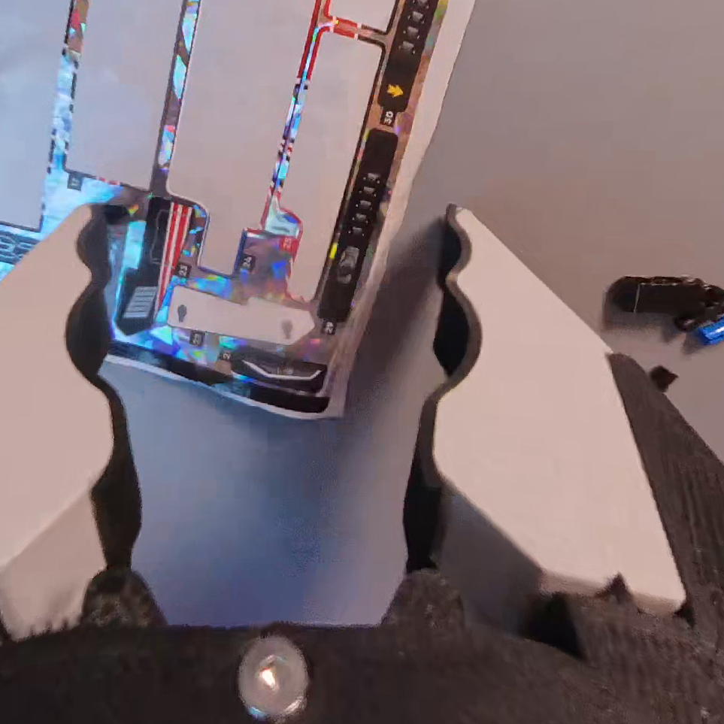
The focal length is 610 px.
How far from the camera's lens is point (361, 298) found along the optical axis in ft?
0.331

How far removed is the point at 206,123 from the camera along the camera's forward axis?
0.134 meters

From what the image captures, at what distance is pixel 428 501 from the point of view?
3.03 inches

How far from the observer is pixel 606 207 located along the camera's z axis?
0.522 feet

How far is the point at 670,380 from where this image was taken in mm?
178

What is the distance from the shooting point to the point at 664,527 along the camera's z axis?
75 millimetres

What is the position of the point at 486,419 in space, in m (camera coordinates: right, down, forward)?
(0.015, 0.006, 0.084)

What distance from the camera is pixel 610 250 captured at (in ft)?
0.538

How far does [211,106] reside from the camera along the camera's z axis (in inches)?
5.24

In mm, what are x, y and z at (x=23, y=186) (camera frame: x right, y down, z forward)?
(-83, -43, 134)

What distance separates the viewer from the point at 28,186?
0.134 m

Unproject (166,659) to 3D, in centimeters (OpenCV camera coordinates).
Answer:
(-1.7, 2.4, 5.4)
